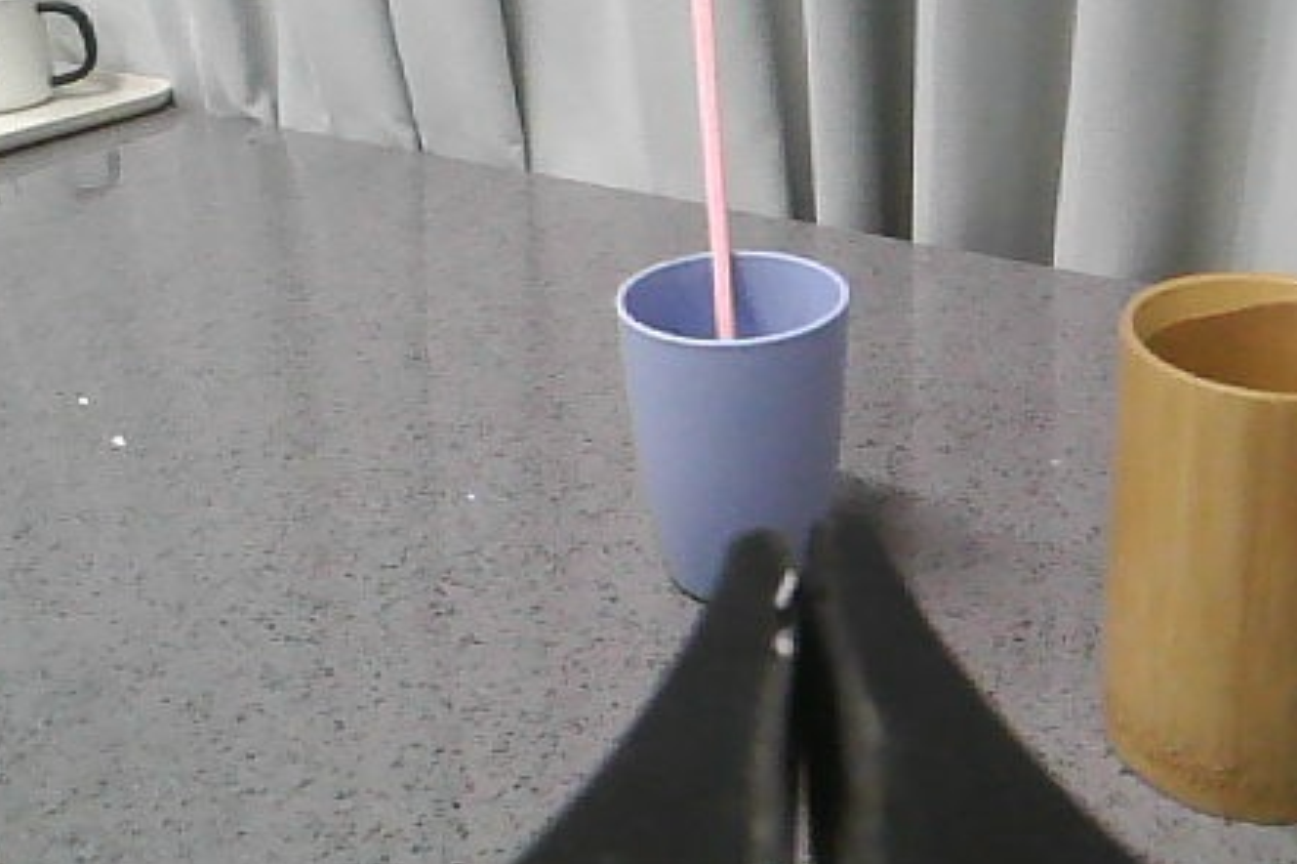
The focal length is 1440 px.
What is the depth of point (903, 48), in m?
0.83
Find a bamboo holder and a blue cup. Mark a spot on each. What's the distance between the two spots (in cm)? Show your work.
Bamboo holder: pixel (1242, 464), depth ≈ 35.5 cm
Blue cup: pixel (733, 417), depth ≈ 44.9 cm
Difference in the image plane ≈ 12.9 cm
Depth difference = 44.9 - 35.5 = 9.4 cm
Straight-line distance = √(difference in the image plane² + depth difference²) = √(12.9² + 9.4²) = 16.0 cm
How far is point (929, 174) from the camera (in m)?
0.81
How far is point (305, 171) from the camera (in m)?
0.96
